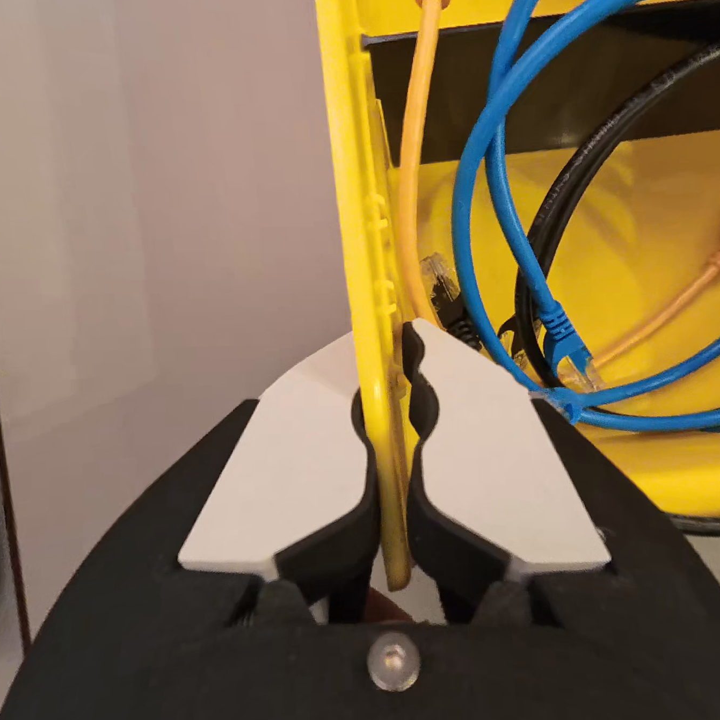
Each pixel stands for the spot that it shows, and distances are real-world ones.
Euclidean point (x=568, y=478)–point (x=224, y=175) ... 19.3 centimeters
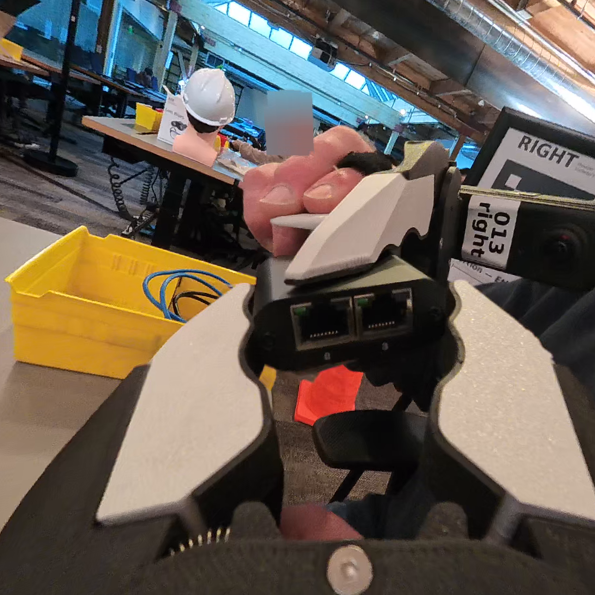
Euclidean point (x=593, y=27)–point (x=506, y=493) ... 460.8 centimeters
